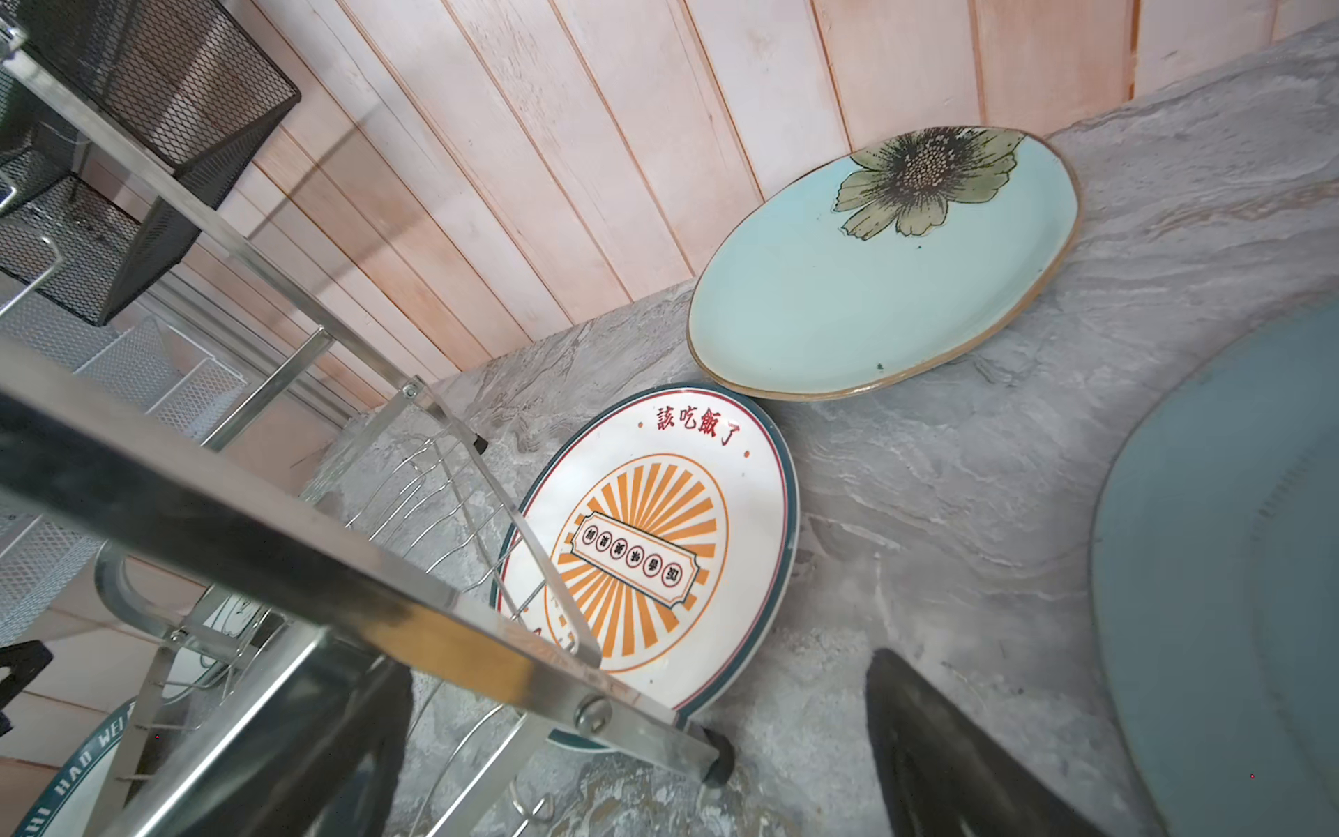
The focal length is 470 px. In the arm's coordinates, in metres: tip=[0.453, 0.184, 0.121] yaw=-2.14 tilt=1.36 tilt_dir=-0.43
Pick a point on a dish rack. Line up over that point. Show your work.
Dish rack: pixel (434, 626)
Where the gripper would land: (808, 791)
Gap right in the image ≈ -0.027 m
Gap up in the image ≈ 0.007 m
Image right, in the arm's axes = (cos(yaw), sin(yaw)) = (cos(-2.14), sin(-2.14)) = (-0.539, -0.842)
Image up, in the arm's axes = (-sin(yaw), cos(yaw)) = (0.842, -0.539)
Move = gap right * image right + gap up * image up = -0.027 * (-0.539, -0.842) + 0.007 * (0.842, -0.539) = (0.020, 0.019) m
Target = tip + move = (0.453, 0.184) + (0.020, 0.019) = (0.473, 0.203) m
Distance to move = sqrt(0.020^2 + 0.019^2) = 0.028 m
Lined up before the move (within 0.02 m)? 0.028 >= 0.02, so no
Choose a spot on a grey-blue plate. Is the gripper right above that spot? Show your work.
Grey-blue plate: pixel (1178, 614)
Where the gripper would land: (808, 791)
Gap right in the image ≈ 0.110 m
Gap up in the image ≈ 0.019 m
Image right, in the arm's axes = (cos(yaw), sin(yaw)) = (cos(-2.14), sin(-2.14)) = (-0.539, -0.842)
Image up, in the arm's axes = (-sin(yaw), cos(yaw)) = (0.842, -0.539)
Move = gap right * image right + gap up * image up = 0.110 * (-0.539, -0.842) + 0.019 * (0.842, -0.539) = (-0.043, -0.103) m
Target = tip + move = (0.453, 0.184) + (-0.043, -0.103) = (0.410, 0.081) m
Distance to move = sqrt((-0.043)^2 + (-0.103)^2) = 0.112 m
Lined up (within 0.02 m)? 0.112 >= 0.02, so no
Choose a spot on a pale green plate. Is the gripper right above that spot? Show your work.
Pale green plate: pixel (853, 289)
Where the gripper would land: (808, 791)
Gap right in the image ≈ 0.094 m
Gap up in the image ≈ 0.215 m
Image right, in the arm's axes = (cos(yaw), sin(yaw)) = (cos(-2.14), sin(-2.14)) = (-0.539, -0.842)
Image up, in the arm's axes = (-sin(yaw), cos(yaw)) = (0.842, -0.539)
Move = gap right * image right + gap up * image up = 0.094 * (-0.539, -0.842) + 0.215 * (0.842, -0.539) = (0.130, -0.195) m
Target = tip + move = (0.453, 0.184) + (0.130, -0.195) = (0.583, -0.011) m
Distance to move = sqrt(0.130^2 + (-0.195)^2) = 0.234 m
Lined up (within 0.02 m)? 0.234 >= 0.02, so no
